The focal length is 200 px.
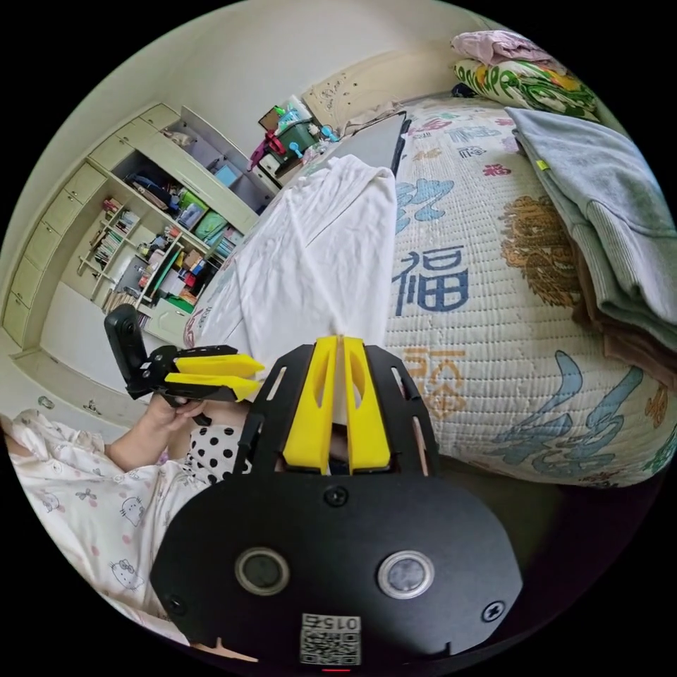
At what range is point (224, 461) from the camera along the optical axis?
292 mm

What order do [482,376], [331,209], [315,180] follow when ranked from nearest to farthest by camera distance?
[482,376] < [331,209] < [315,180]

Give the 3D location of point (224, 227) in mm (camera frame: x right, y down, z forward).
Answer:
(-1905, -2010, 2678)

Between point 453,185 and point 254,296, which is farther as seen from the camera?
point 254,296

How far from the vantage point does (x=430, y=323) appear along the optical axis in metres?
0.21

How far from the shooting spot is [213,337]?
0.53m

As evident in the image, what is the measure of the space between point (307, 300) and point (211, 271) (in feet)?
10.51

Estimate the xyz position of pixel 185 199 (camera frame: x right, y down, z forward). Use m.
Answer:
(-2.419, -2.336, 2.058)

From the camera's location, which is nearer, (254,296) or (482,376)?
(482,376)

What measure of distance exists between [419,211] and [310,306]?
10.22 inches

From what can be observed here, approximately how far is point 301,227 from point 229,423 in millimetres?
508

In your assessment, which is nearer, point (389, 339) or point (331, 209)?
point (389, 339)

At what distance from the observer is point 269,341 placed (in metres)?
0.34

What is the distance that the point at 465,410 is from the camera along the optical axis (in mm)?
170

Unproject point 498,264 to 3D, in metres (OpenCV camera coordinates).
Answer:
(0.189, -0.098, 0.179)

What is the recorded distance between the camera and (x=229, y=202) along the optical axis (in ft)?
8.35

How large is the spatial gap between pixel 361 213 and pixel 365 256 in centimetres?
13.6

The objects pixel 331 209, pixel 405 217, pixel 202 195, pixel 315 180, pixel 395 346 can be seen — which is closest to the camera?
pixel 395 346

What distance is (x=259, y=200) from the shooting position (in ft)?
10.12

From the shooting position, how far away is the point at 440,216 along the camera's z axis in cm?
26.2

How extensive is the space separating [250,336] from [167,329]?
9.767 feet

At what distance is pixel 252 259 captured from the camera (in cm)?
61.0

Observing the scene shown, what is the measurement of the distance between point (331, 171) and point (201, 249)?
9.675 feet
